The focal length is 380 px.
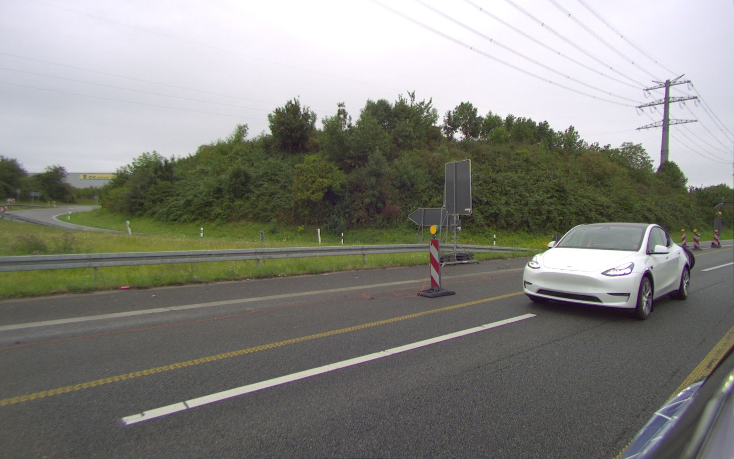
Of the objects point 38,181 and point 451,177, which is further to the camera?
point 38,181

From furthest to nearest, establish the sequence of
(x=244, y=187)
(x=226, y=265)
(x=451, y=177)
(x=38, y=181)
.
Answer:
1. (x=38, y=181)
2. (x=244, y=187)
3. (x=451, y=177)
4. (x=226, y=265)

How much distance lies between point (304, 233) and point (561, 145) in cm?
4996

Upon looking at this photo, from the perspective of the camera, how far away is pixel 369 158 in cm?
3492

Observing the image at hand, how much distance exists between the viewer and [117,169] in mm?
54709

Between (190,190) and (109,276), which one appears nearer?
(109,276)

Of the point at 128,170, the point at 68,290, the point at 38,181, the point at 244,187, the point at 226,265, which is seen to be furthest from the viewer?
the point at 38,181

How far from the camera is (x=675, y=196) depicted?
66.5 meters

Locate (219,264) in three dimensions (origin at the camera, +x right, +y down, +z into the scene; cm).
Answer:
(-415, 110, 1101)

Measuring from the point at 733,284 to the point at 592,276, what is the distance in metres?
7.20

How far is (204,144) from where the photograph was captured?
5758 centimetres

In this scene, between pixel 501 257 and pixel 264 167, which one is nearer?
pixel 501 257

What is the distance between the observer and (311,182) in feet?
112

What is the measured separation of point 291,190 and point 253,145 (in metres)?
14.0

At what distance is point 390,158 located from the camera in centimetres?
4246

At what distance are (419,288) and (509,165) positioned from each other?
33.8m

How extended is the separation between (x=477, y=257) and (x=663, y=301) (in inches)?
360

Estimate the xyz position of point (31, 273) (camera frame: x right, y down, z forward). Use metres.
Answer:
(-7.53, 1.05, 8.64)

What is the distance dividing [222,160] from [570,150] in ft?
186

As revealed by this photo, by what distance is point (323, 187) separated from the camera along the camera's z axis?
110ft

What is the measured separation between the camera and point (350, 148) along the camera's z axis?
39.4m

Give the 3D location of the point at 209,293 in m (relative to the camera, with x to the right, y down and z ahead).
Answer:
(-3.25, 1.39, 8.07)

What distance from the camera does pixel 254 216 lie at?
3572 cm
